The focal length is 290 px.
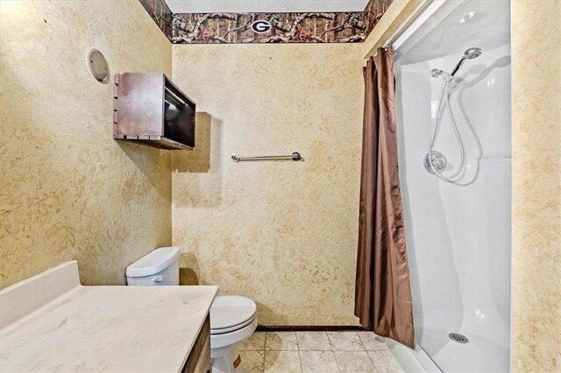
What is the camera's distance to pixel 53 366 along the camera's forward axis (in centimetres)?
59

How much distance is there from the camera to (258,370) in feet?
5.58

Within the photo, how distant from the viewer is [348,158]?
209cm

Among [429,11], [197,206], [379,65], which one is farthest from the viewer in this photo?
[197,206]

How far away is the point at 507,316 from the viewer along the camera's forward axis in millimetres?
1644

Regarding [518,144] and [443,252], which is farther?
[443,252]

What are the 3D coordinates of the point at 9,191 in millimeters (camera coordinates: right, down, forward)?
(-778, 14, 822)

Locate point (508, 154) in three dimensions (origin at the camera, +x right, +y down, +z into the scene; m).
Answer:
(1.33, -0.19, 1.67)

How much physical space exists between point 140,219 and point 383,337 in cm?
166

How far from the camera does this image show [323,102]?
207 centimetres

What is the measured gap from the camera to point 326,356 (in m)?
1.82

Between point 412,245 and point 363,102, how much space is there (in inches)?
41.2

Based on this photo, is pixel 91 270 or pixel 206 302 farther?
pixel 91 270

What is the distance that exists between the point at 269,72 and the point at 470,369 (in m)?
2.18

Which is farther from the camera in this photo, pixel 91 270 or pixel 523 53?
pixel 91 270

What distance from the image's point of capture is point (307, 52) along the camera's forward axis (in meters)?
2.07

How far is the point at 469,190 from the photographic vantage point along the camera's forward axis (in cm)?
187

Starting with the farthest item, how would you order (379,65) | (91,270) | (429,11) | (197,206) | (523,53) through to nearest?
(197,206) > (379,65) > (429,11) > (91,270) > (523,53)

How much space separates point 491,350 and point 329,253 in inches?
41.8

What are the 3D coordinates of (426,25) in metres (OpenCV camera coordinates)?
(0.76, -0.84, 1.49)

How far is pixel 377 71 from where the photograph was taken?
68.9 inches

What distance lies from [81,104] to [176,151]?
0.98 metres

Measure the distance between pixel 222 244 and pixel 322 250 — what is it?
28.9 inches
